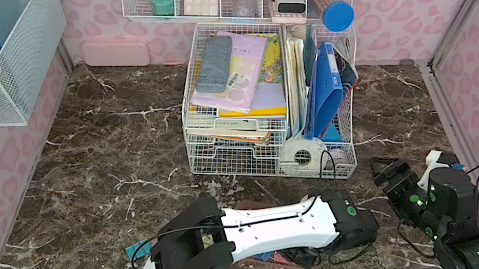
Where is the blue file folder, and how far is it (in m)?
(325, 85), 0.914 m
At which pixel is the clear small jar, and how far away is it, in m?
(244, 3), 0.969 m
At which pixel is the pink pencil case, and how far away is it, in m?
(92, 53), 1.203 m
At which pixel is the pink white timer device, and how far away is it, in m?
(290, 7), 0.901 m
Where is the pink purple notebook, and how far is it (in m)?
(248, 51), 0.953 m
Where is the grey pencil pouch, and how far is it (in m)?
(216, 60), 0.896 m
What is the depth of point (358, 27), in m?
1.170
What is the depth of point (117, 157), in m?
1.022
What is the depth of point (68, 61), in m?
1.236
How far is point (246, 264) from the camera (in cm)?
84.7
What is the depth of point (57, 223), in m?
0.911
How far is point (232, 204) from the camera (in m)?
0.928
